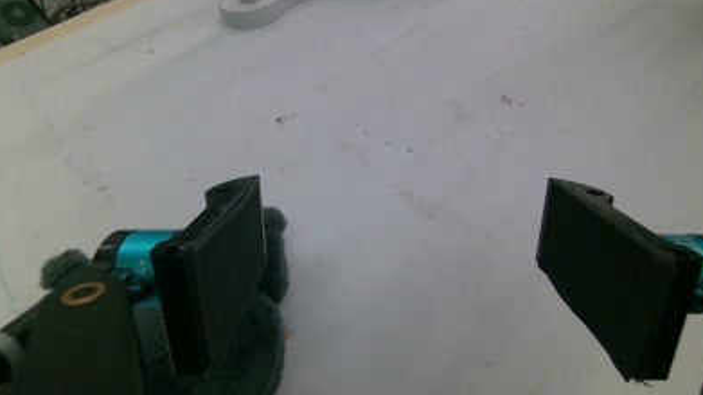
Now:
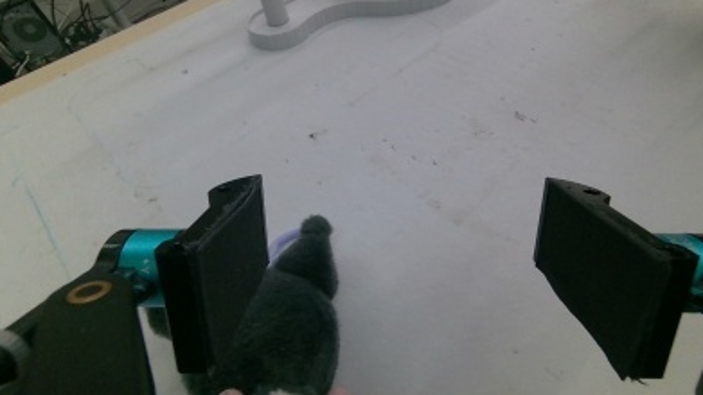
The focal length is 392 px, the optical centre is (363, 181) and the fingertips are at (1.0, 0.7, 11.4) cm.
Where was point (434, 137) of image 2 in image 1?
[411, 122]
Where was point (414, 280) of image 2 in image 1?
[379, 281]
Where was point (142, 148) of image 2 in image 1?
[97, 132]
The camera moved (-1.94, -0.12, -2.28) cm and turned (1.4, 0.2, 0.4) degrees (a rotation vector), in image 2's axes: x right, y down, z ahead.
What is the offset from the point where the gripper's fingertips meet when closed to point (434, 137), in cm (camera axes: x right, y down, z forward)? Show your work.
Same point in image 1: (411, 122)
Lens distortion: small
Corrected for the turn = (411, 122) rotated by (-1.4, -0.2, -0.4) degrees = (409, 131)
Parallax in x = 409 - 434 = -25 px
Pixels from centre = 409 - 363 = 46 px
Depth = (focal length * move right - pixels from centre * move ahead) / parallax = (392 * (-1.94) - 46 * (-2.28)) / (-25) = (-760.48 - (-104.88)) / (-25) = -655.6 / (-25) = 26.2 cm
Right of the camera = (x - centre x) * depth / focal length = (434 - 363) * 26.2 / 392 = 4.7 cm
Down from the camera = (y - centre y) * depth / focal length = (137 - 181) * 26.2 / 392 = -2.9 cm
Offset = (right, down, depth) - fingertips = (4.7, -2.9, 26.2) - (1.0, 0.7, 11.4) = (3.7, -3.6, 14.8) cm
Between the fingers? no
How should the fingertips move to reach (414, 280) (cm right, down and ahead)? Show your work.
Same point in image 1: (379, 281)
Lens distortion: small
Corrected for the turn = (379, 281) rotated by (-1.4, -0.2, -0.4) degrees = (378, 291)
Parallax in x = 378 - 414 = -36 px
Pixels from centre = 378 - 363 = 15 px
Depth = (focal length * move right - pixels from centre * move ahead) / parallax = (392 * (-1.94) - 15 * (-2.28)) / (-36) = (-760.48 - (-34.2)) / (-36) = -726.28 / (-36) = 20.2 cm
Right of the camera = (x - centre x) * depth / focal length = (414 - 363) * 20.2 / 392 = 2.6 cm
Down from the camera = (y - centre y) * depth / focal length = (280 - 181) * 20.2 / 392 = 5.1 cm
Offset = (right, down, depth) - fingertips = (2.6, 5.1, 20.2) - (1.0, 0.7, 11.4) = (1.6, 4.4, 8.8) cm
Between the fingers? no
